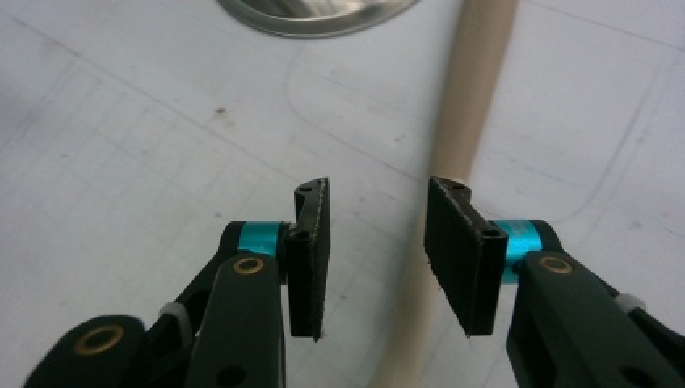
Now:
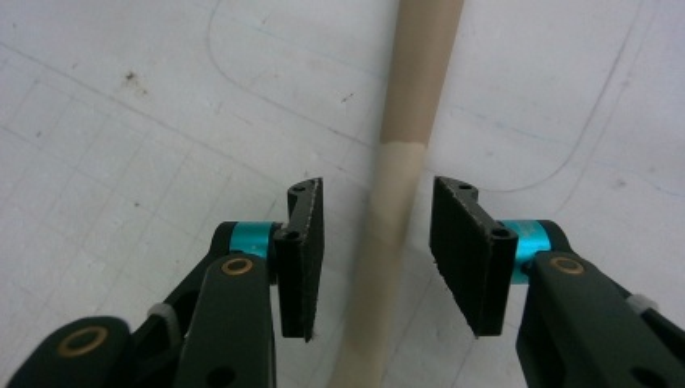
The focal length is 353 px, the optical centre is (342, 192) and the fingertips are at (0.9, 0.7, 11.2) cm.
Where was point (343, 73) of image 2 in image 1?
[396, 118]
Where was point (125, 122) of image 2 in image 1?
[213, 147]
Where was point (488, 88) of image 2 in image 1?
[520, 137]
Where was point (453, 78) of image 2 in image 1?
[490, 127]
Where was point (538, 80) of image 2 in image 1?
[564, 132]
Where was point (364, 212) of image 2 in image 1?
[409, 234]
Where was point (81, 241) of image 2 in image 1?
[170, 242]
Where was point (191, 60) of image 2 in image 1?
[270, 100]
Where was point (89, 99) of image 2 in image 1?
[186, 127]
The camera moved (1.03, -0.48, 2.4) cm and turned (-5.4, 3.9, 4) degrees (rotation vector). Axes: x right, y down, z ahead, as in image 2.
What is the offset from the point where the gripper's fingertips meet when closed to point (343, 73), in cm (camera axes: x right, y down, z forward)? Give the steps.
Match in image 1: (396, 118)
Lens distortion: small
With the camera's turn undone = (396, 118) rotated by (5.4, -3.9, -4) degrees = (366, 80)
Shift in x = 366 - 343 = 23 px
Pixels from centre = 366 - 342 = 24 px
Depth = (focal length * move right - pixels from centre * move ahead) / shift = (353 * 1.03 - 24 * 2.4) / 23 = (363.59 - 57.6) / 23 = 305.99 / 23 = 13.3 cm
Right of the camera = (x - centre x) * depth / focal length = (343 - 342) * 13.3 / 353 = 0.0 cm
Down from the camera = (y - centre y) * depth / focal length = (73 - 192) * 13.3 / 353 = -4.5 cm
From the fingertips = (right, down, depth) - fingertips = (0.0, -4.5, 13.3) - (0.9, 0.7, 11.2) = (-0.9, -5.2, 2.1) cm
Between the fingers? no
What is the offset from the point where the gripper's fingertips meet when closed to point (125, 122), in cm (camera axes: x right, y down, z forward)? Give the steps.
Match in image 1: (213, 147)
Lens distortion: small
With the camera's turn undone = (213, 147) rotated by (5.4, -3.9, -4) degrees = (179, 121)
Shift in x = 179 - 125 = 54 px
Pixels from centre = 179 - 342 = -163 px
Depth = (focal length * move right - pixels from centre * move ahead) / shift = (353 * 1.03 - (-163) * 2.4) / 54 = (363.59 - (-391.2)) / 54 = 754.79 / 54 = 14.0 cm
Right of the camera = (x - centre x) * depth / focal length = (125 - 342) * 14.0 / 353 = -8.6 cm
Down from the camera = (y - centre y) * depth / focal length = (122 - 192) * 14.0 / 353 = -2.8 cm
From the fingertips = (right, down, depth) - fingertips = (-8.6, -2.8, 14.0) - (0.9, 0.7, 11.2) = (-9.5, -3.5, 2.8) cm
Between the fingers? no
